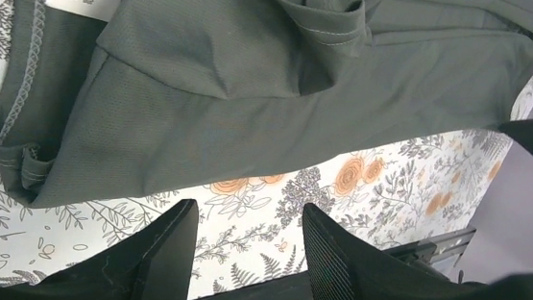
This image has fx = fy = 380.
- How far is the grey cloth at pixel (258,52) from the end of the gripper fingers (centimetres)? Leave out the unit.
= 10.0
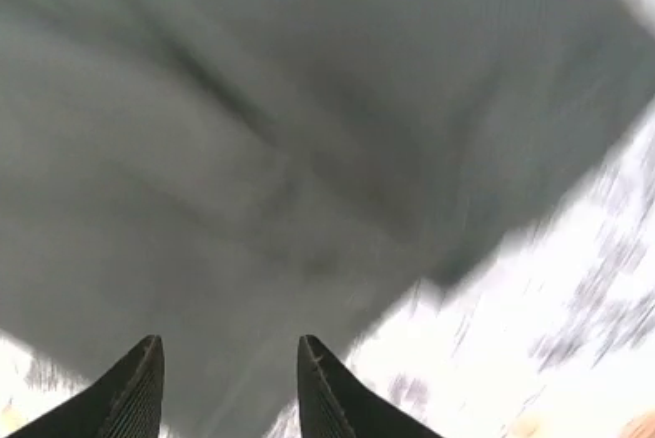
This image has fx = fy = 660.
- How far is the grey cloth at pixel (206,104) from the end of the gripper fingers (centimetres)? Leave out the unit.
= 8.5
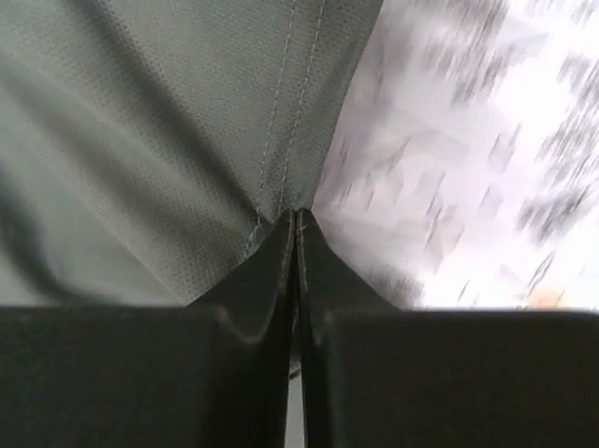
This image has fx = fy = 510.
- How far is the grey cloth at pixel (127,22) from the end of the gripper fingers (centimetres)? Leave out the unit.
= 7.1
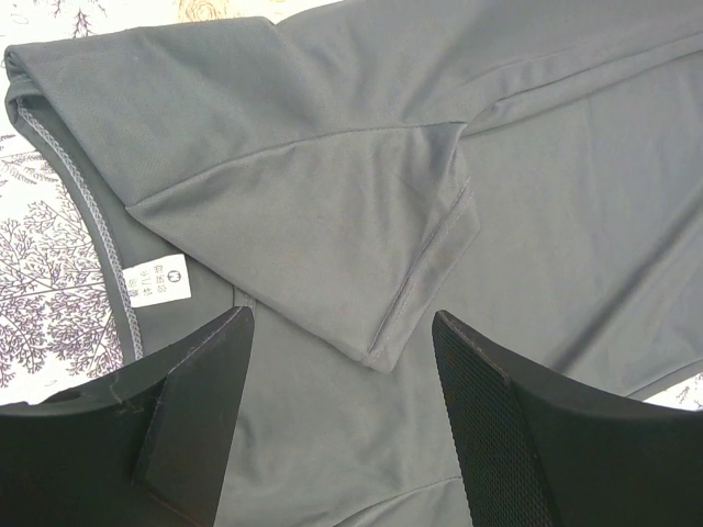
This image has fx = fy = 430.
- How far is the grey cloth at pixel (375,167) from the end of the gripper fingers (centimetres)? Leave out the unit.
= 13.5
